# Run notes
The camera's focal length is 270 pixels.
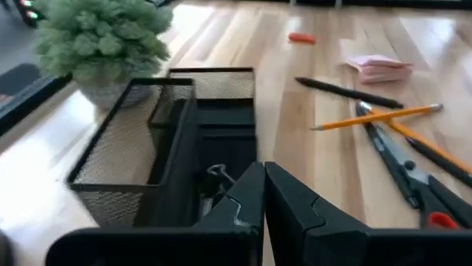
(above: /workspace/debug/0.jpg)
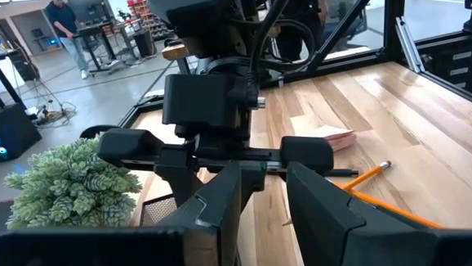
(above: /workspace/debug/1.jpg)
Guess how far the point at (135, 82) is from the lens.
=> approx. 4.135 metres
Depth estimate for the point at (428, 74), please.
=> approx. 0.578 metres
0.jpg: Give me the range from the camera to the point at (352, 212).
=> approx. 0.227 metres
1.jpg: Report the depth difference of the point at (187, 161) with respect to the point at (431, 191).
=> approx. -0.099 metres
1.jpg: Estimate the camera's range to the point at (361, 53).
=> approx. 0.733 metres
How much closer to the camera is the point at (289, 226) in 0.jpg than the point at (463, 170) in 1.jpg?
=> 0.259 metres
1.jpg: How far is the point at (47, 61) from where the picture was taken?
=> approx. 4.786 metres
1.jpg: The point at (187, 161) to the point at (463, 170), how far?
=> approx. 0.353 metres
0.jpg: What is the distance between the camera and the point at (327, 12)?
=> approx. 0.592 metres
